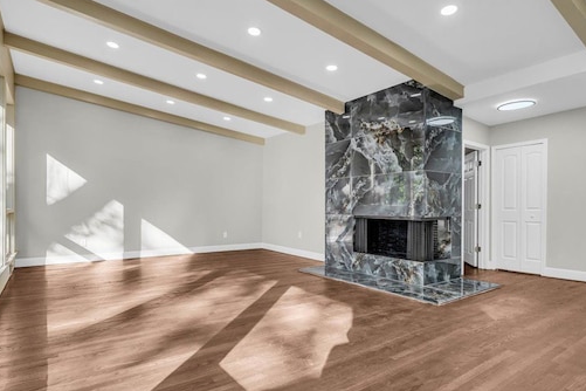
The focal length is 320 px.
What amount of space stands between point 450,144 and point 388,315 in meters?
2.98

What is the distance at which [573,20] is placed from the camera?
9.99ft

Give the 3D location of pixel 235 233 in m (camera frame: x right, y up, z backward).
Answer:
(-1.44, -0.95, -7.89)

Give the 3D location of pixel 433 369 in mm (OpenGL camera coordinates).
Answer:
(904, -1132, -2108)

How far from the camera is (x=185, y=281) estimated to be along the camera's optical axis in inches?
174

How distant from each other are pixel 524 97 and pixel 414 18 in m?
2.42

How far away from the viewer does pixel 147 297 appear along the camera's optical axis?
3.58 m

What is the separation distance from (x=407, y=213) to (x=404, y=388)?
310cm

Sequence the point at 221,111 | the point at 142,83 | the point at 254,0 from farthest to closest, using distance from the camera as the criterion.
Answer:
the point at 221,111 > the point at 142,83 > the point at 254,0

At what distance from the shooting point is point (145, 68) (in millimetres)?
4723

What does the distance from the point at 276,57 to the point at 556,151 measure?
449 centimetres

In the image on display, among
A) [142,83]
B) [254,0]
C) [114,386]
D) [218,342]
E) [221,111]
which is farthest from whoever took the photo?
[221,111]

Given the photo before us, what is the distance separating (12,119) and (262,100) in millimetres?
4114

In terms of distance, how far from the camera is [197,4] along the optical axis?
3.14 meters

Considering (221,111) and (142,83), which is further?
(221,111)

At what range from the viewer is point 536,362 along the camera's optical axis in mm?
2269

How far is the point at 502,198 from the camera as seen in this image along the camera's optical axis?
585cm

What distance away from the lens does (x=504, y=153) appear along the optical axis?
5.84 metres

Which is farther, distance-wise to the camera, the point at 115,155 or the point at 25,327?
the point at 115,155

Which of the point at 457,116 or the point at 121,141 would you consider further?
the point at 121,141

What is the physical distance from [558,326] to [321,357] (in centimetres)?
232

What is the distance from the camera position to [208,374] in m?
1.94

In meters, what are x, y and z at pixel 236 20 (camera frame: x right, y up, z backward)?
(-0.59, 1.79, -3.39)
